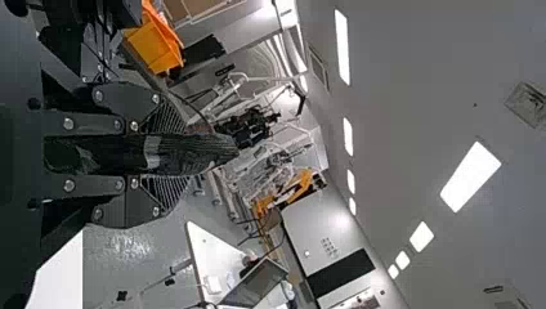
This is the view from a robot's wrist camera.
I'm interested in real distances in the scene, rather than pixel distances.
(1) What distance separates the spot at pixel column 271, row 286 from the spot at pixel column 447, row 153? Round it. Tell me briefly.
Solution: Approximately 2.6 m.
(2) What distance separates the spot at pixel column 414, row 28 from the spot at pixel column 435, row 86? Round it. Tell me briefly.
Solution: Approximately 0.6 m.
(3) What distance separates the spot at pixel column 434, row 254 from the spot at pixel column 509, row 294? Round it. Tell me briefly.
Solution: Approximately 1.5 m.
